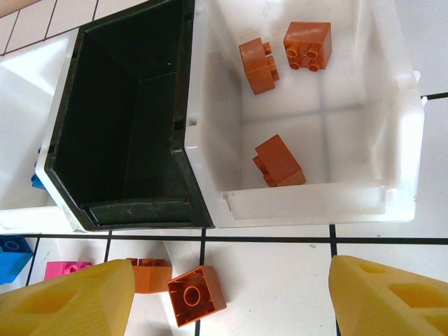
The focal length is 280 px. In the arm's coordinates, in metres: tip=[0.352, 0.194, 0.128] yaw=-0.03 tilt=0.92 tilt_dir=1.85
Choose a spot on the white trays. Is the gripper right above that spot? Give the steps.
White trays: pixel (308, 199)
Where the gripper would land: (291, 279)
Gap right in the image ≈ 0.022 m
Gap up in the image ≈ 0.044 m
Image right, in the arm's axes = (cos(yaw), sin(yaw)) = (cos(-0.03), sin(-0.03)) = (1.000, -0.030)
Image up, in the arm's axes = (-sin(yaw), cos(yaw)) = (0.030, 1.000)
Move = gap right × image right + gap up × image up = 0.022 × (1.000, -0.030) + 0.044 × (0.030, 1.000) = (0.023, 0.043) m
New position = tip + move = (0.352, 0.194) + (0.023, 0.043) = (0.375, 0.237) m
Distance to move = √(0.023² + 0.043²) = 0.049 m
Lined up (within 0.02 m)? 0.049 ≥ 0.02, so no
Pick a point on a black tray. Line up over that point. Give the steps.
Black tray: pixel (119, 105)
Where the gripper would land: (291, 279)
Gap right in the image ≈ -0.141 m
Gap up in the image ≈ 0.158 m
Image right, in the arm's axes = (cos(yaw), sin(yaw)) = (cos(-0.03), sin(-0.03)) = (1.000, -0.030)
Image up, in the arm's axes = (-sin(yaw), cos(yaw)) = (0.030, 1.000)
Move = gap right × image right + gap up × image up = -0.141 × (1.000, -0.030) + 0.158 × (0.030, 1.000) = (-0.136, 0.162) m
New position = tip + move = (0.352, 0.194) + (-0.136, 0.162) = (0.216, 0.356) m
Distance to move = √((-0.136)² + 0.162²) = 0.212 m
Lined up before moving (within 0.02 m)? 0.212 ≥ 0.02, so no
